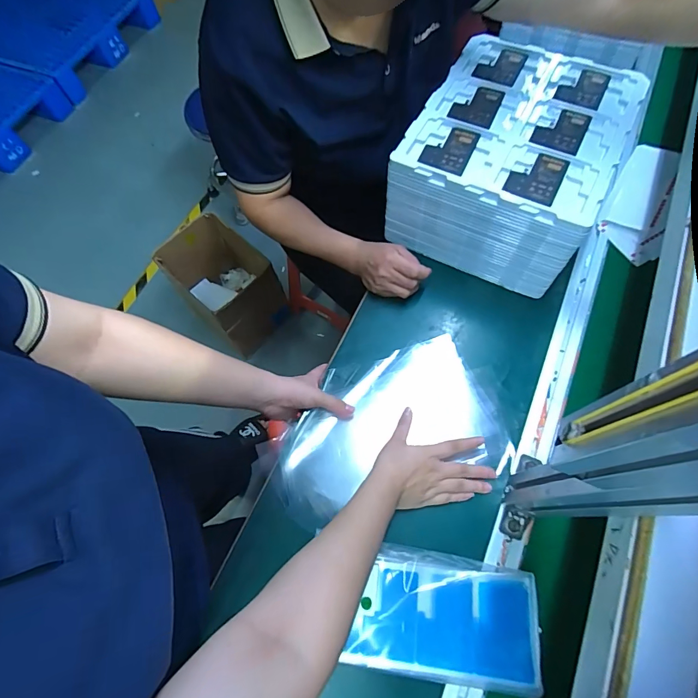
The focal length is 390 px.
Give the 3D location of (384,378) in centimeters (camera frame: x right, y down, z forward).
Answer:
(5.4, 4.5, 59.1)

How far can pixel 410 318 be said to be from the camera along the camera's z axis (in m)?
0.621

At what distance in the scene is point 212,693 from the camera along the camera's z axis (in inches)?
9.31

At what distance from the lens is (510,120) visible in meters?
0.561

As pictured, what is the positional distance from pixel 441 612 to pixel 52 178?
2219mm

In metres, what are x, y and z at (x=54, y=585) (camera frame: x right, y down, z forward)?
(-0.149, 0.120, 0.197)

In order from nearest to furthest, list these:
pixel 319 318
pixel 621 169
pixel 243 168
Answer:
pixel 243 168 < pixel 621 169 < pixel 319 318

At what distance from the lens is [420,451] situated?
0.507 metres

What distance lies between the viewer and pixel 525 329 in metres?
0.604

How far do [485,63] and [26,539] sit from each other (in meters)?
0.784

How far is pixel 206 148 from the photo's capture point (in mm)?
1633

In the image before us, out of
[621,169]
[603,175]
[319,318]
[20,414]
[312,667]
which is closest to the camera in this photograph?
[20,414]

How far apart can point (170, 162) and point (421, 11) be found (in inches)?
61.23

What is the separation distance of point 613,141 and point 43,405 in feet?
2.320

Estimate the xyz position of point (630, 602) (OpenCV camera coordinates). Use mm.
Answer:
(201, 181, 278)

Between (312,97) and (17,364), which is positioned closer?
(17,364)

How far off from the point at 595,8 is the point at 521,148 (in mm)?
156

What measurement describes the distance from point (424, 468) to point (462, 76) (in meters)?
0.588

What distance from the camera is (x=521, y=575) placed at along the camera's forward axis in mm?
446

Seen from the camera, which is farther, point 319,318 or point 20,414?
point 319,318

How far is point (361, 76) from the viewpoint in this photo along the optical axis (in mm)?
536

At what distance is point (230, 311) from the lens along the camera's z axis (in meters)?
1.074

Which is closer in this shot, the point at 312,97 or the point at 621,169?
the point at 312,97
